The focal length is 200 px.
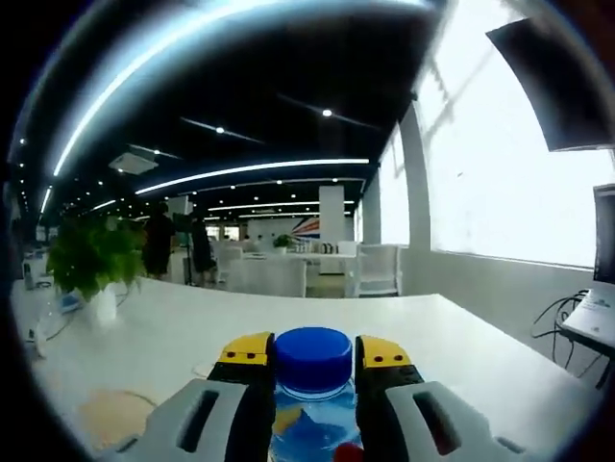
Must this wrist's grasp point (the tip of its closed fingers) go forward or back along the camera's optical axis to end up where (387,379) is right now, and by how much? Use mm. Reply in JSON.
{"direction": "back", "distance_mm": 68}

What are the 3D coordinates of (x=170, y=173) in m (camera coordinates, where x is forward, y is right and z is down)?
(3.718, -3.438, -1.500)

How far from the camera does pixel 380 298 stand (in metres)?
0.802

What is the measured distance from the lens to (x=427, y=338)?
16.27 inches

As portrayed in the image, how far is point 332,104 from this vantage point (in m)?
2.487

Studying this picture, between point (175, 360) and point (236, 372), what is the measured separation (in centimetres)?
41.8

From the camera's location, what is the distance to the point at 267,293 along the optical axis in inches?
38.36

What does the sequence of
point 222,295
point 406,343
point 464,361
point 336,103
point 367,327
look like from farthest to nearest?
point 336,103
point 222,295
point 367,327
point 406,343
point 464,361

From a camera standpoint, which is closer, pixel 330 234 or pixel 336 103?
pixel 336 103

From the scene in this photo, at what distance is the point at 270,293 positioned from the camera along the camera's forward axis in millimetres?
972

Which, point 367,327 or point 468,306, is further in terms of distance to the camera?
point 468,306

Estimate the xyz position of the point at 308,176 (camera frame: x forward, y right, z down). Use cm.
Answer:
(439.6, -15.6, -135.2)

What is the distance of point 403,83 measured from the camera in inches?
76.30

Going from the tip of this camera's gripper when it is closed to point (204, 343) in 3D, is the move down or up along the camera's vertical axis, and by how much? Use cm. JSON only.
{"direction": "down", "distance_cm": 21.1}

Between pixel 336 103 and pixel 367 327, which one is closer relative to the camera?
pixel 367 327

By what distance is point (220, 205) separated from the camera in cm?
467.0

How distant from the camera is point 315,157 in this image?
151.06 inches

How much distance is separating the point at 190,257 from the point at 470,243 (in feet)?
14.935

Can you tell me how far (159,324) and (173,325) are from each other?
5.5cm

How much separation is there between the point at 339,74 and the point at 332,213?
2956 mm

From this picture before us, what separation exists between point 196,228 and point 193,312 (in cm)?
382.9

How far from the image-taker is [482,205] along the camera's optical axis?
0.951 meters

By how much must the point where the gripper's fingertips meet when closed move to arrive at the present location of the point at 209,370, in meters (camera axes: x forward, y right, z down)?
(0.170, -0.224, 0.209)

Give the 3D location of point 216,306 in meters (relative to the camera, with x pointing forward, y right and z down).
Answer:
(0.690, -0.386, 0.270)

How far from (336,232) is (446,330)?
3995 millimetres

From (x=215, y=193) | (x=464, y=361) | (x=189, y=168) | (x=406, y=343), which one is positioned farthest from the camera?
(x=215, y=193)

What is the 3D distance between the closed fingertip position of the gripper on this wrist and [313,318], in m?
0.531
